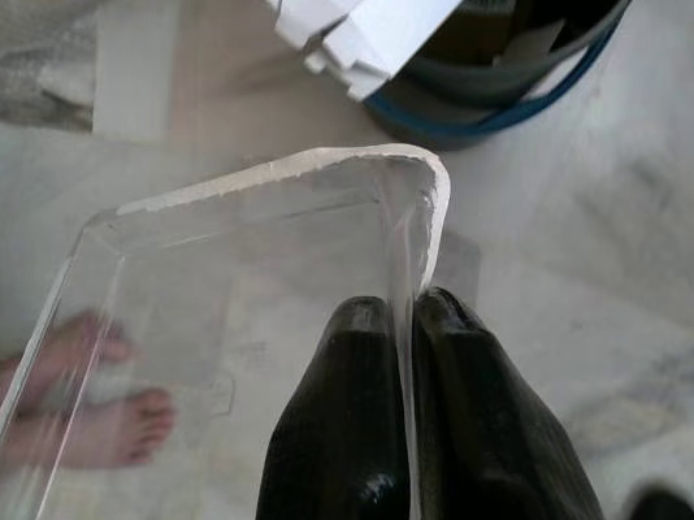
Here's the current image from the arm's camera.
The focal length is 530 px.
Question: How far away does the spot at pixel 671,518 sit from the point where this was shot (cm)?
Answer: The depth is 59.0 centimeters.

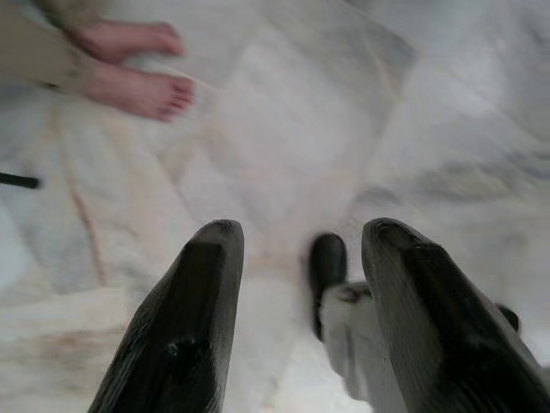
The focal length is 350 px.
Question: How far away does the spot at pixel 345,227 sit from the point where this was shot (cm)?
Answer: The depth is 67.1 centimeters.

